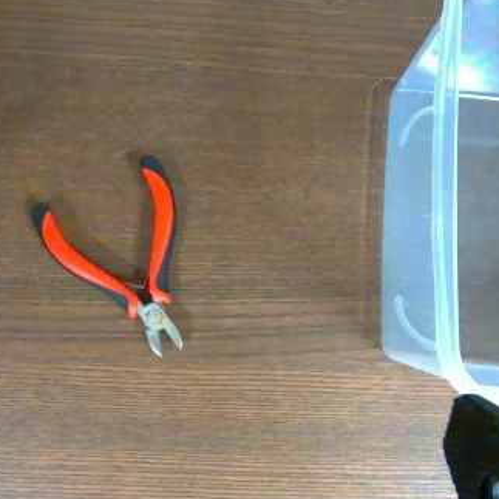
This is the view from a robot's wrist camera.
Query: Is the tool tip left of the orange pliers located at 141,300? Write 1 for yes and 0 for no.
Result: 0
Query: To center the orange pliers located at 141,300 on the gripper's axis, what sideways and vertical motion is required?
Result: left by 3.9 cm, then down by 7.5 cm
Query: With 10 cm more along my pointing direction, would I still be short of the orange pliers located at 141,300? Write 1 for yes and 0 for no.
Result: 1
